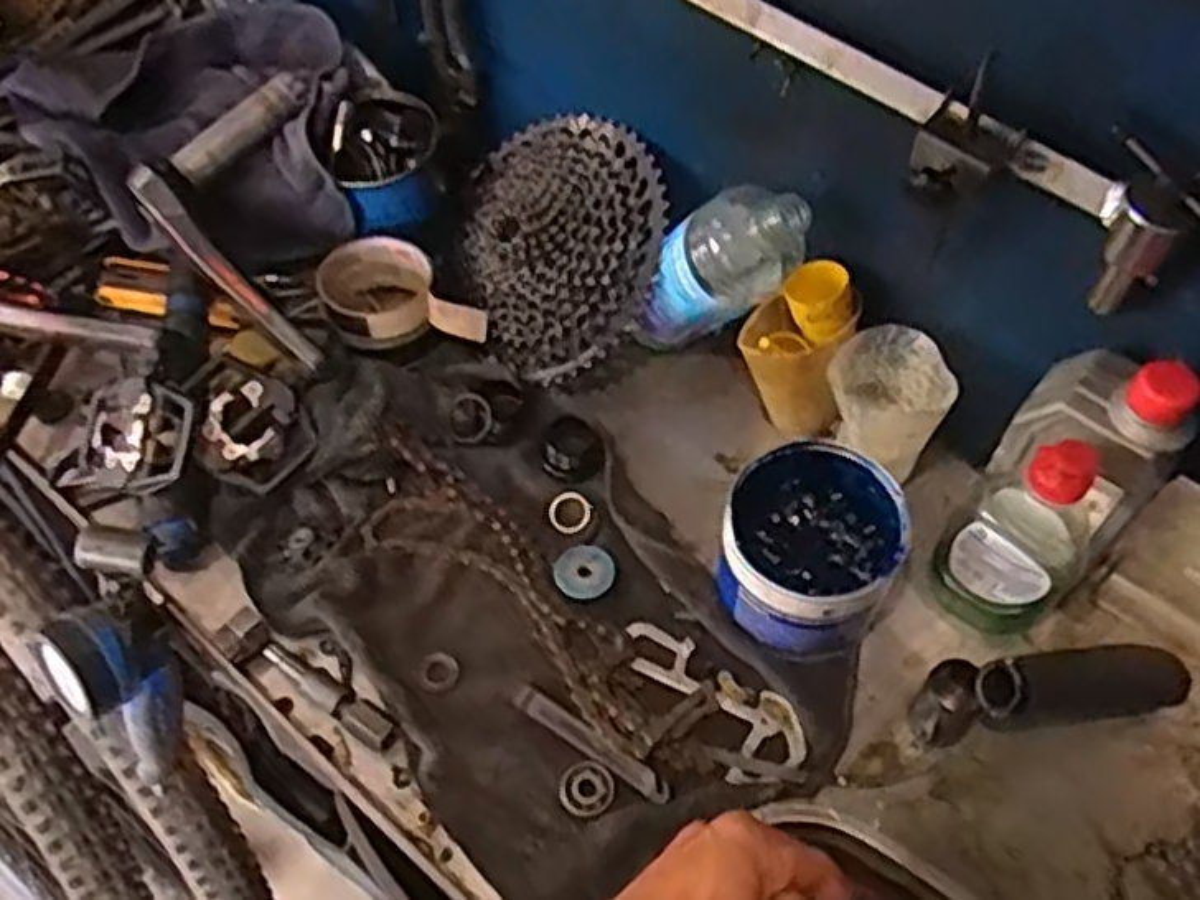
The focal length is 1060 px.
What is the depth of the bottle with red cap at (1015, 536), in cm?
60.0
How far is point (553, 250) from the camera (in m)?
0.714
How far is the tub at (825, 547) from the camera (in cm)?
62.6
